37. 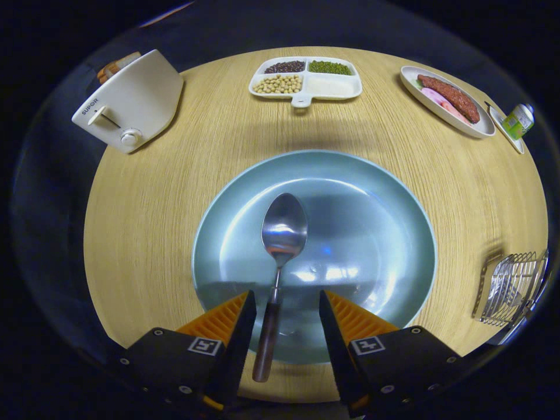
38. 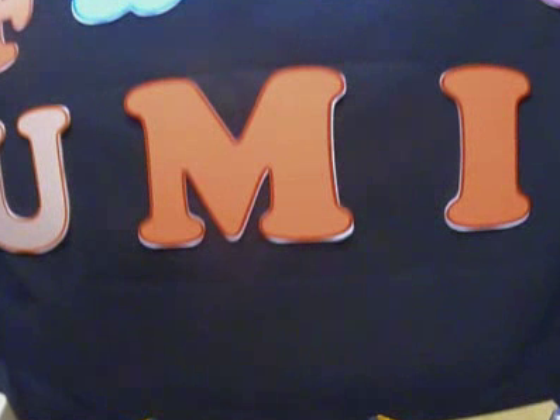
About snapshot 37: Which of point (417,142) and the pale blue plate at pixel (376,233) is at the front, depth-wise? the pale blue plate at pixel (376,233)
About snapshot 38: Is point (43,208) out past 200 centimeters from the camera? no
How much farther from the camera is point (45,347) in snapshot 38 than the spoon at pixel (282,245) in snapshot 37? 69.5 centimeters
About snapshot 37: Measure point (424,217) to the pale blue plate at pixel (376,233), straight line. approximately 4.6 centimeters
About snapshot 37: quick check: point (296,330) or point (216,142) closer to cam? point (296,330)
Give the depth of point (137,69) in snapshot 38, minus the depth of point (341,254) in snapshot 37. 57.5 centimeters
